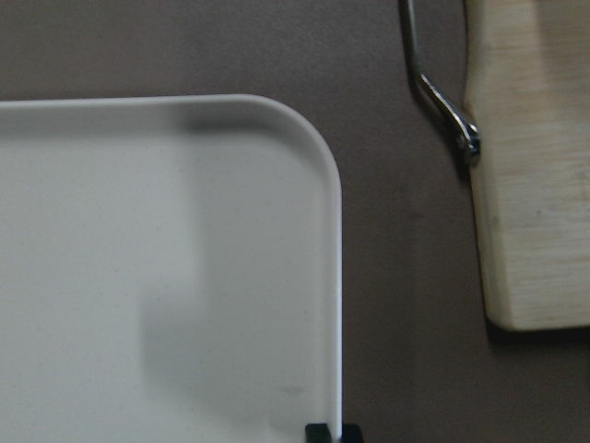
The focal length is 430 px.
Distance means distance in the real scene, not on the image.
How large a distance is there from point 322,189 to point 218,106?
0.05 m

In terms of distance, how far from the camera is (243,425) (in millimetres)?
156

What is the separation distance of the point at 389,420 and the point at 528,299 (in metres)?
0.07

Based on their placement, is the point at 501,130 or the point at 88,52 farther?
the point at 88,52

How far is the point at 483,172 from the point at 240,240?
0.291 ft

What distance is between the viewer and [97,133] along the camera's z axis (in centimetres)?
16.1

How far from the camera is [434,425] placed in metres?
0.15

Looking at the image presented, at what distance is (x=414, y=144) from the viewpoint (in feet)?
0.52

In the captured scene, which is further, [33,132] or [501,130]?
[33,132]

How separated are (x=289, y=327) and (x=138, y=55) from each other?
0.12 meters

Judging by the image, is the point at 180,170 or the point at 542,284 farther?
the point at 180,170

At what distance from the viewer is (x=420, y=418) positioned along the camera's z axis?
0.15 metres

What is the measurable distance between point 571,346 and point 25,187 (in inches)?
8.29

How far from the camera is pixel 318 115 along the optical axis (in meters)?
0.16

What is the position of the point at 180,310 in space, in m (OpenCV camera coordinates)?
(-0.043, 0.034, 0.159)

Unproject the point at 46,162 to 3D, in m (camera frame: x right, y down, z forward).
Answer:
(-0.095, -0.022, 0.162)

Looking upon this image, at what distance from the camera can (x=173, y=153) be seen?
6.31 inches

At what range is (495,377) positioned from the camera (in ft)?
0.51

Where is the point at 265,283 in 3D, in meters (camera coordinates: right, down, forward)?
(-0.012, 0.024, 0.158)

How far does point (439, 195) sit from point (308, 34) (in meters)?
0.08

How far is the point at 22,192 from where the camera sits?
162mm
